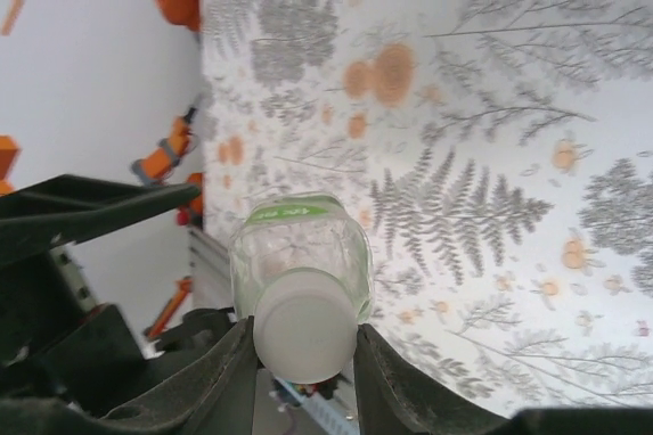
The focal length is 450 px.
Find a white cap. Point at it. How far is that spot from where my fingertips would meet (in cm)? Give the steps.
Where the fingertips would meet: pixel (306, 329), depth ≈ 14.9 cm
White cap: pixel (305, 323), depth ≈ 13.2 cm
Ahead = object depth − fingertip depth = 13.2 − 14.9 = -1.7 cm
Right of the fingertips ≈ 0.0 cm
Down from the fingertips ≈ -0.4 cm
Straight-line distance = √(ahead² + right² + down²) = √((-1.7)² + 0.0² + (-0.4)²) = 1.7 cm
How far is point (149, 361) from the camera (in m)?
0.248
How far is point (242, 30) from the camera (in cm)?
52.1
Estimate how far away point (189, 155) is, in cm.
72.6
